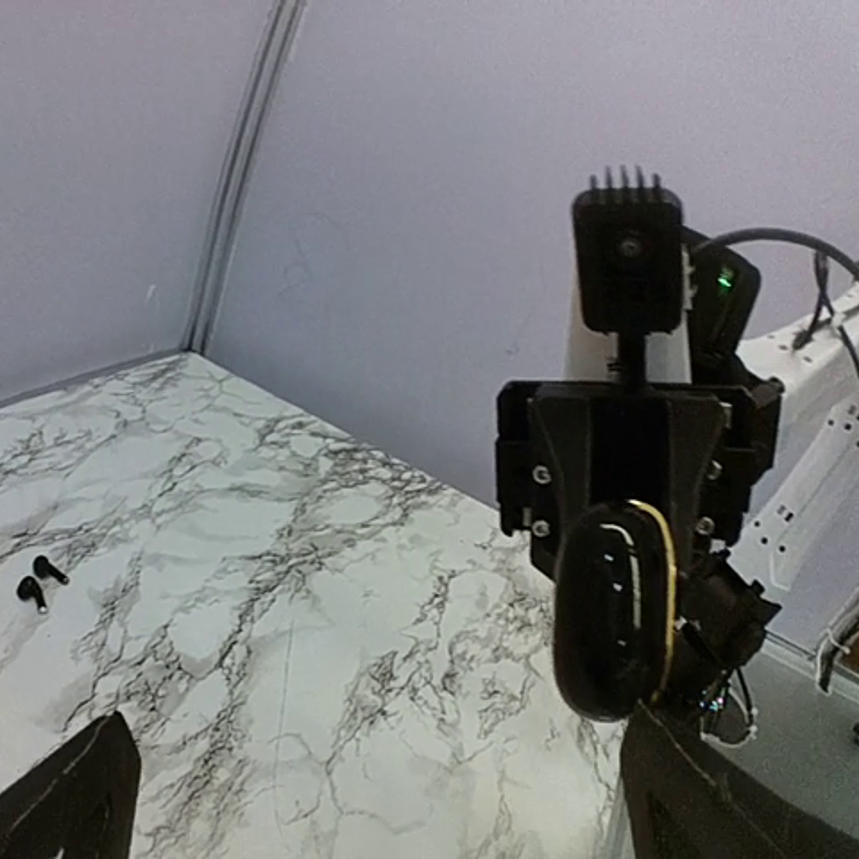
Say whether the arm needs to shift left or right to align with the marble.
Left
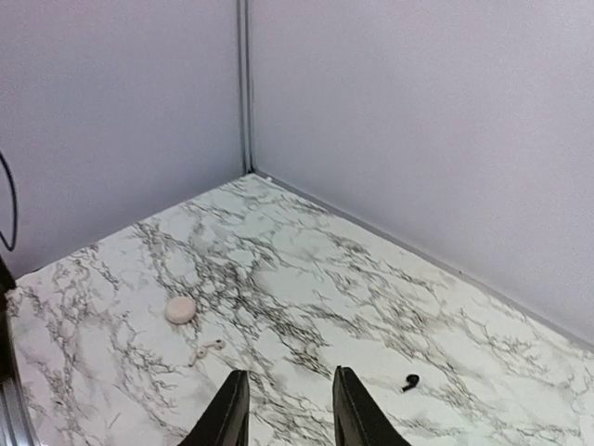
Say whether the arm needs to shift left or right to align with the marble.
Right
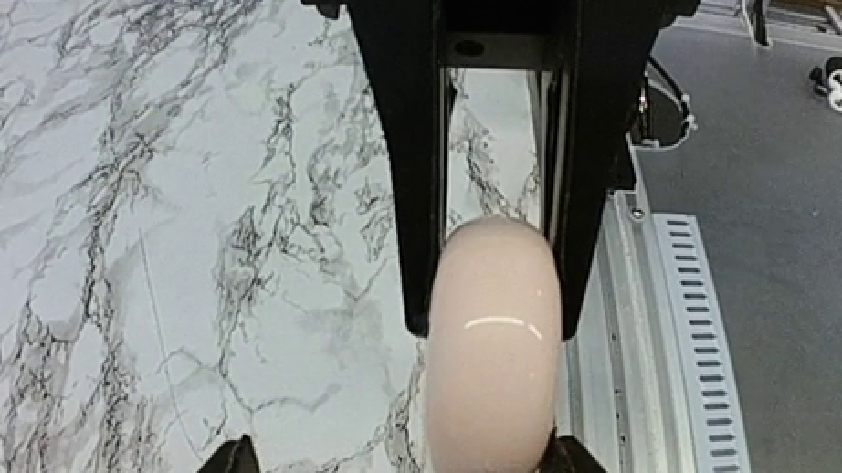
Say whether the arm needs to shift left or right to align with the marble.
Left
